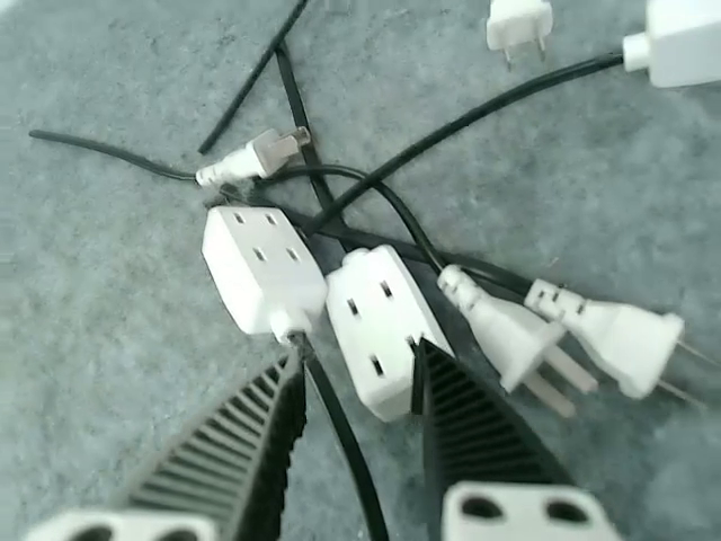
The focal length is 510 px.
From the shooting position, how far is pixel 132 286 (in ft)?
0.715

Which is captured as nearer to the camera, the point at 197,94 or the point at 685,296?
the point at 685,296

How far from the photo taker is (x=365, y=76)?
22.1cm

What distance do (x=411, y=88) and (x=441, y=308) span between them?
9.7 centimetres

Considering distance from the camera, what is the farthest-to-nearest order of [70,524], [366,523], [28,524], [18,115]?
[18,115], [28,524], [366,523], [70,524]

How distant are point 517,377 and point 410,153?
0.095 m

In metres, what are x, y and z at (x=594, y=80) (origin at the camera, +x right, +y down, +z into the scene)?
(0.086, -0.070, 0.186)

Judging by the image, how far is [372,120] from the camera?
8.29 inches

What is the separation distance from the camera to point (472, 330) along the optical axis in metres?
0.156

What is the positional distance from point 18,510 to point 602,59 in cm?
27.6

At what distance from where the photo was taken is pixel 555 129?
184mm

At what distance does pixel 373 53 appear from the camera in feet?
0.735

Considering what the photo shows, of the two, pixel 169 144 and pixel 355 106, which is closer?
pixel 355 106

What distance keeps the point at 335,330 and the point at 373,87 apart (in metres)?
0.113

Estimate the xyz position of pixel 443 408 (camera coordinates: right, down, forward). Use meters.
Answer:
(0.017, 0.027, 0.102)

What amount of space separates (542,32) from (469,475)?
0.178m

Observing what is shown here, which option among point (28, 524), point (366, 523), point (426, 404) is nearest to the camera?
point (426, 404)

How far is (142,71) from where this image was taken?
0.271 m

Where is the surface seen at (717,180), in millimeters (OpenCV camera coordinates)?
(113, -29, 160)

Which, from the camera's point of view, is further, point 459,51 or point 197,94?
point 197,94

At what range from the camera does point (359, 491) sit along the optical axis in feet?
0.499

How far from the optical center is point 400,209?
0.181 m

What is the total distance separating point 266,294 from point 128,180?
0.424 feet
